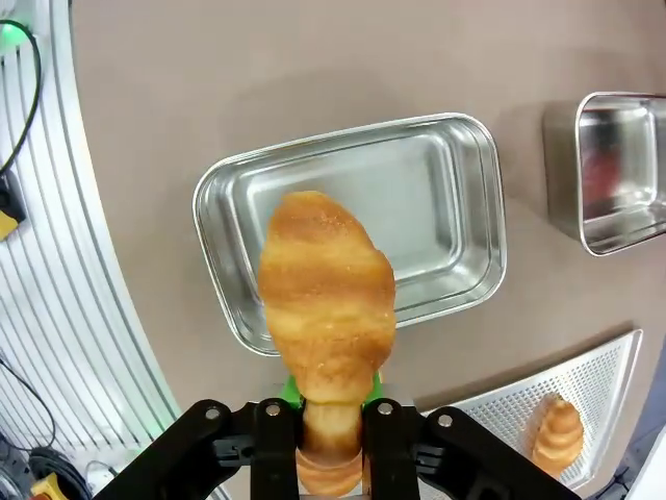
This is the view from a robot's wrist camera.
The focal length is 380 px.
- If I'm looking through this camera, how far away is the point at [454, 267]? No need to be exact.
- ~27 centimetres
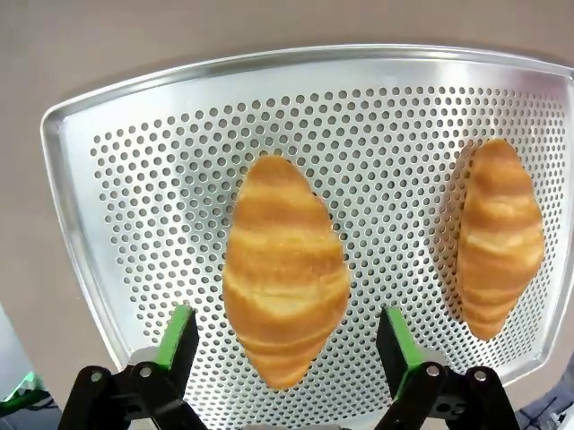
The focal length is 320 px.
- If I'm looking through this camera, how far away is the point at [125, 115]? No need to be exact.
- ~16 centimetres
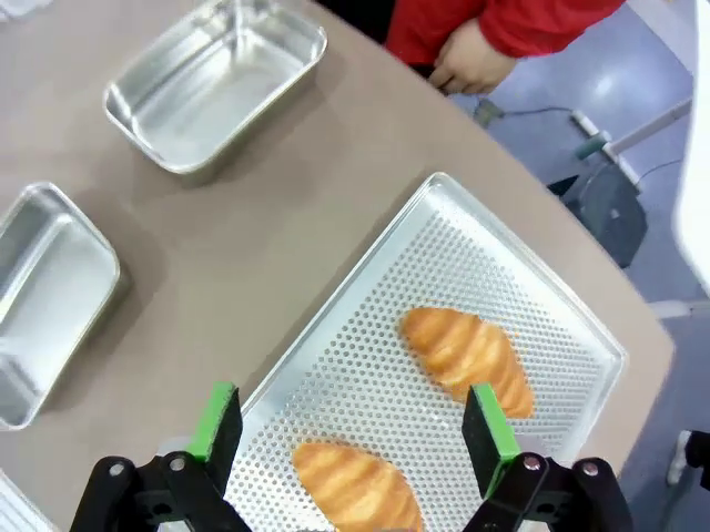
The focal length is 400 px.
- If I'm looking through this camera, how far away is the point at [567, 379]? No need to be exact.
- ~37 centimetres
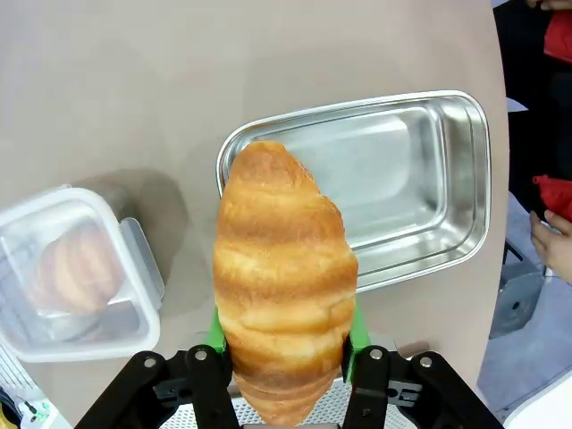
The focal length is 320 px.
- If I'm looking through this camera, how far away is the point at [318, 170]? No need to be exact.
- ~24 centimetres
